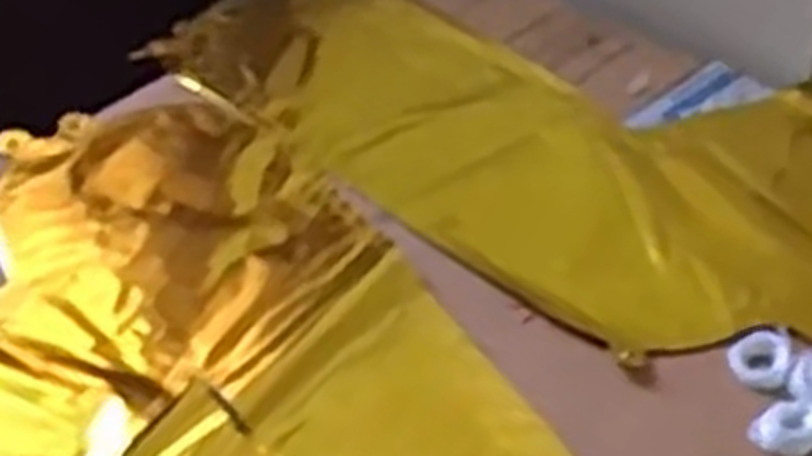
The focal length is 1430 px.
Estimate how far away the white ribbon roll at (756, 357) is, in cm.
61.3
